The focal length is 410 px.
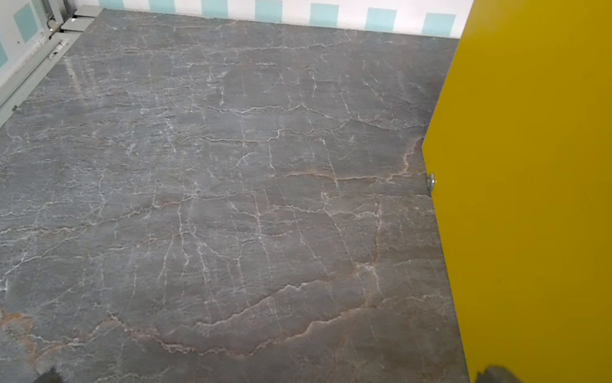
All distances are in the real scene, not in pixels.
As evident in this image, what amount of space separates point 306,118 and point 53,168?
179 millimetres

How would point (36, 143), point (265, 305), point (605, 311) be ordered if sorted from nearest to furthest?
point (605, 311) → point (265, 305) → point (36, 143)

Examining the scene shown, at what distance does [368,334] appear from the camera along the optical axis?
0.676 feet

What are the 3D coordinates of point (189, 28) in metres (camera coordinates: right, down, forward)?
(-0.112, -0.147, 0.374)

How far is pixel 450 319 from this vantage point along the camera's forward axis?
0.709ft

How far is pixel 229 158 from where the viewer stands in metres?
0.27

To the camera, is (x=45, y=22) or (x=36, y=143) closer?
(x=36, y=143)

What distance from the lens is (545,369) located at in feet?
0.48

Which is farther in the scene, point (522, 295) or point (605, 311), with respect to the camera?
point (522, 295)

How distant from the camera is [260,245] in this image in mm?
231

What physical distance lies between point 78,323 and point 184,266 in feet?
0.18

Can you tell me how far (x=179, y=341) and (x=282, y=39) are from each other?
0.27m

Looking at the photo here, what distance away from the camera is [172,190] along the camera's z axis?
249 millimetres

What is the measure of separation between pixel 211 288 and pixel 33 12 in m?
0.37

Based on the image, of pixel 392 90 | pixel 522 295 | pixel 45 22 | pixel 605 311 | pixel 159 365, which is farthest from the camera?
pixel 45 22

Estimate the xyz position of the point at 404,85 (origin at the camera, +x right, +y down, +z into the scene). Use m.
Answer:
(0.080, -0.083, 0.342)

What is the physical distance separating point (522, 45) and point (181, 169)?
196mm

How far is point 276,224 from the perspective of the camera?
0.24 m

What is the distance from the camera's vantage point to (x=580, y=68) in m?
0.14

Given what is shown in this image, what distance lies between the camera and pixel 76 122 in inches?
11.03

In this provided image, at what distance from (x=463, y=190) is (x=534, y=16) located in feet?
0.28

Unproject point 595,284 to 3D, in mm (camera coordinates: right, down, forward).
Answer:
(82, 25, 126)
